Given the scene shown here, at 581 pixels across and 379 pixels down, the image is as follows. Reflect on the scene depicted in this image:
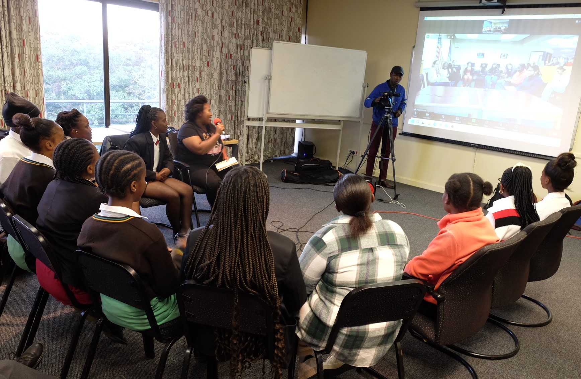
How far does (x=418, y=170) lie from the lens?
16.9ft

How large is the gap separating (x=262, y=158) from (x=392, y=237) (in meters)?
4.17

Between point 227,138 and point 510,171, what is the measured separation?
2476mm

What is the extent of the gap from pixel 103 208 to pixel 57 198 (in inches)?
14.3

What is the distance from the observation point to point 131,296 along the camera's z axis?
4.43 feet

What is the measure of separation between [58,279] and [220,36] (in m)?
4.00

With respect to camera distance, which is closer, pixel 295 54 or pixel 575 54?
pixel 575 54

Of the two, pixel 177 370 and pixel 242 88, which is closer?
pixel 177 370

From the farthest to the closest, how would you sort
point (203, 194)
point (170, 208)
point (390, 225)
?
point (203, 194) → point (170, 208) → point (390, 225)

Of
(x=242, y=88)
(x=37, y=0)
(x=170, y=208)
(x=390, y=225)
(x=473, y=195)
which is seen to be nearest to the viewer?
(x=390, y=225)

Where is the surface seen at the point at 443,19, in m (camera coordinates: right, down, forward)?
(1.77, -1.97, 4.63)

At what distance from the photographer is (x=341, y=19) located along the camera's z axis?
5586 millimetres

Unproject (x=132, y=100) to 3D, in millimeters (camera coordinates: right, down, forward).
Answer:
(-1830, -1028, 4617)

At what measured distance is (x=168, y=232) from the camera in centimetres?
320

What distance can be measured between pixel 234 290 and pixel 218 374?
0.74 m

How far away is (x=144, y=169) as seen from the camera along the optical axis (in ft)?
5.16

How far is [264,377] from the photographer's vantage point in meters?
1.78

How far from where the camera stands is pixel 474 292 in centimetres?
156

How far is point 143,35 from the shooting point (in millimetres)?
4527

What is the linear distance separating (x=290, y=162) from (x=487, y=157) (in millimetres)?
2654

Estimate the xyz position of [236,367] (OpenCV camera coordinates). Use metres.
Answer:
(-0.17, 0.56, 1.27)

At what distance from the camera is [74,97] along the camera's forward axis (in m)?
4.12

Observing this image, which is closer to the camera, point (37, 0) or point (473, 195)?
point (473, 195)
